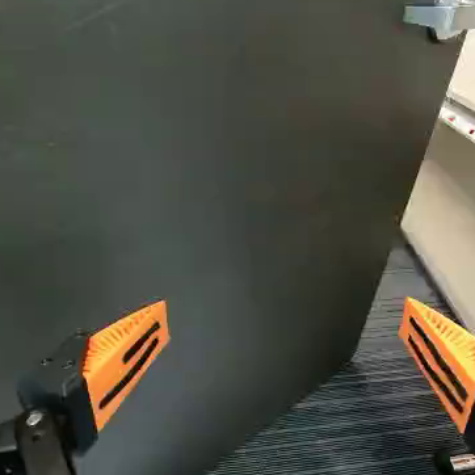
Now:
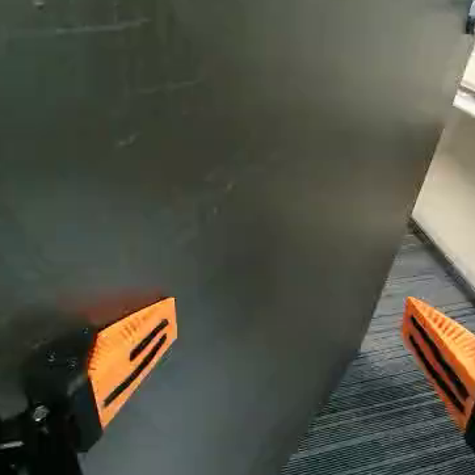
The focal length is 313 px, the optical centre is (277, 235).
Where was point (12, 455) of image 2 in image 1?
on the gripper
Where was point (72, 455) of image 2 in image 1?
on the gripper
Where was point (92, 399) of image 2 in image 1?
on the gripper
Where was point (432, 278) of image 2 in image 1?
[405, 273]
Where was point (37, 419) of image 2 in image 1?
on the gripper
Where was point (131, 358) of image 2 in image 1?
on the gripper
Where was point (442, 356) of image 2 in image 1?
on the gripper
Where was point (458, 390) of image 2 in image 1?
on the gripper
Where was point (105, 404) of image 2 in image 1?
on the gripper
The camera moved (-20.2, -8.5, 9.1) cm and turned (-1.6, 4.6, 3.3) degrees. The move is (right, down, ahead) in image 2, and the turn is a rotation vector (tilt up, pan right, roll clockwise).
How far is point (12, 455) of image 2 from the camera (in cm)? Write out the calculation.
In image 1: it moves with the camera, so can't triangulate
Estimated depth ≈ 10.0 cm
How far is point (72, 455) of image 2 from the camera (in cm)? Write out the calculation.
In image 1: it moves with the camera, so can't triangulate
Estimated depth ≈ 9.5 cm
